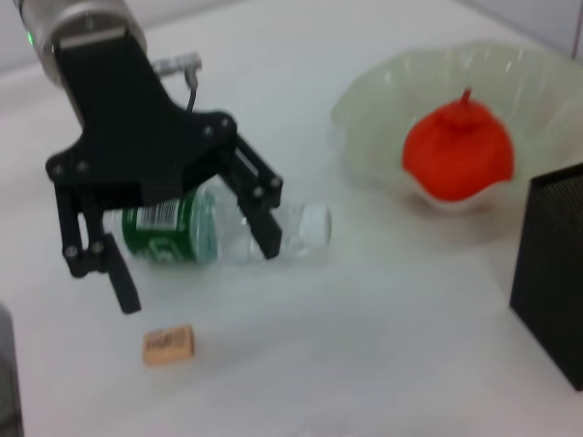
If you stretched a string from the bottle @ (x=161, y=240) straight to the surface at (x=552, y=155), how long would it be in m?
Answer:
0.316 meters.
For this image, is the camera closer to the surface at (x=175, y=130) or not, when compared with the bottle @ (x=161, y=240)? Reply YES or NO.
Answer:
YES.
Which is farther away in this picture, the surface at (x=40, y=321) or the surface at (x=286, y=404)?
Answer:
The surface at (x=40, y=321).
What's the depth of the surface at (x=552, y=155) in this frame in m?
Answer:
0.474 meters.
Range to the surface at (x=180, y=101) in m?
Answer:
0.657 meters.
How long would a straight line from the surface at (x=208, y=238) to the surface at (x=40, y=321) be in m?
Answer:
0.141 meters.
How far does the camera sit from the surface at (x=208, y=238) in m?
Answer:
0.426 meters.
